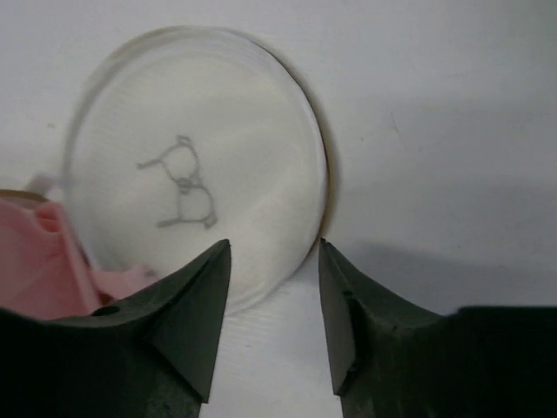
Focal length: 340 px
**Question:** Less than 100 mm between the lens and pixel (x=379, y=45)?
**Answer:** No

**Question:** Pixel (x=524, y=341) closer than 69 mm to the lens?
**Answer:** Yes

**Question:** At what distance from the camera does pixel (x=104, y=33) appear in millimeters?
**Answer:** 209

**Question:** If I'm looking through this camera, how far away is pixel (x=181, y=229) in millimeters?
**Answer:** 210

**Question:** What is the distance between the camera and pixel (x=187, y=382) in millimeters?
**Answer:** 89

**Question:** Estimate how far pixel (x=187, y=382) lies from pixel (x=104, y=33) in the physical scene. [millimeters]
**Answer:** 213

**Question:** Estimate the real-world distance between pixel (x=357, y=191) and pixel (x=328, y=65). [millimeters]
**Answer:** 69

